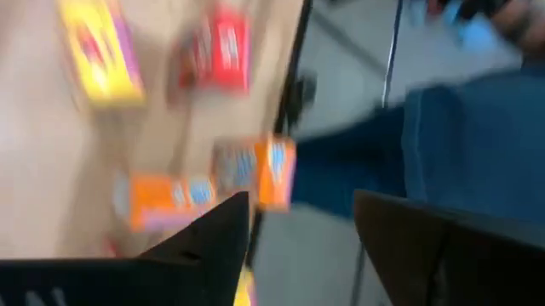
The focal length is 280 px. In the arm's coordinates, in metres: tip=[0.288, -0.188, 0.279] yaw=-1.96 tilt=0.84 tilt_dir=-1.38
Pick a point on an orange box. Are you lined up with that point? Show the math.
Orange box: pixel (254, 161)
Going straight down, the gripper lands at: (158, 190)
Gap right in the image ≈ 0.101 m
Gap up in the image ≈ 0.026 m
Image right, in the arm's axes = (cos(yaw), sin(yaw)) = (cos(-1.96), sin(-1.96)) = (-0.379, -0.925)
Image up, in the arm's axes = (-sin(yaw), cos(yaw)) = (0.925, -0.379)
Move = gap right * image right + gap up * image up = 0.101 * (-0.379, -0.925) + 0.026 * (0.925, -0.379) = (-0.014, -0.103) m
Goal = tip + move = (0.288, -0.188) + (-0.014, -0.103) = (0.274, -0.291) m
Distance to move = sqrt((-0.014)^2 + (-0.103)^2) = 0.104 m
Lined up (within 0.02 m)? 0.104 >= 0.02, so no
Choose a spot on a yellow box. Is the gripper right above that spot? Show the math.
Yellow box: pixel (99, 43)
Going straight down, the gripper lands at: (158, 190)
Gap right in the image ≈ -0.048 m
Gap up in the image ≈ 0.102 m
Image right, in the arm's axes = (cos(yaw), sin(yaw)) = (cos(-1.96), sin(-1.96)) = (-0.379, -0.925)
Image up, in the arm's axes = (-sin(yaw), cos(yaw)) = (0.925, -0.379)
Move = gap right * image right + gap up * image up = -0.048 * (-0.379, -0.925) + 0.102 * (0.925, -0.379) = (0.113, 0.006) m
Goal = tip + move = (0.288, -0.188) + (0.113, 0.006) = (0.401, -0.182) m
Distance to move = sqrt(0.113^2 + 0.006^2) = 0.113 m
Lined up (within 0.02 m)? 0.113 >= 0.02, so no
